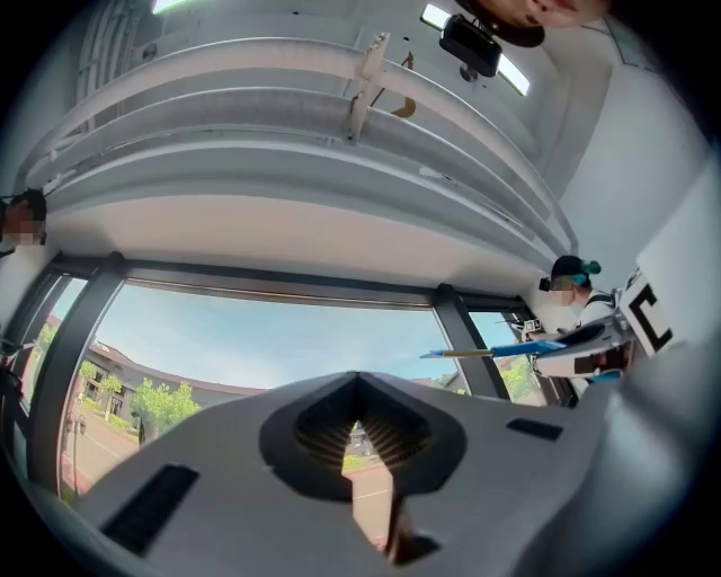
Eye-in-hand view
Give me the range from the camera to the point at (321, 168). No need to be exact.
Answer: 0.47 m
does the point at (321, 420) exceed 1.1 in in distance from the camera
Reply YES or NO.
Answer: YES
